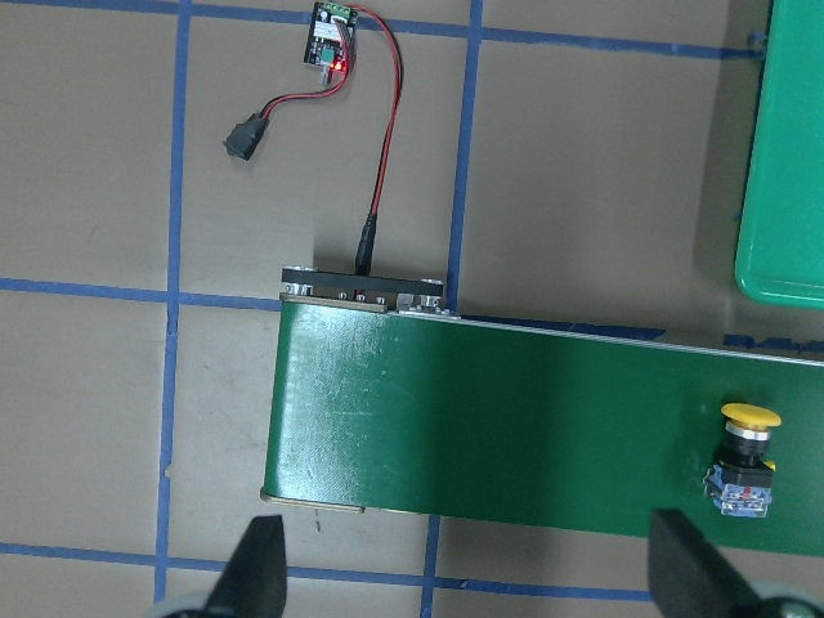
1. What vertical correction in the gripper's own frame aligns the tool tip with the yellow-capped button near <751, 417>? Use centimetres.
down by 5.1
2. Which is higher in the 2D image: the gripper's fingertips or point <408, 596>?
the gripper's fingertips
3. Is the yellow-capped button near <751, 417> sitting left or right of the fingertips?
right
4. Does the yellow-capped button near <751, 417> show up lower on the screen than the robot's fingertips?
no
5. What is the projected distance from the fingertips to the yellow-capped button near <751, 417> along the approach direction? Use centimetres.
27.1
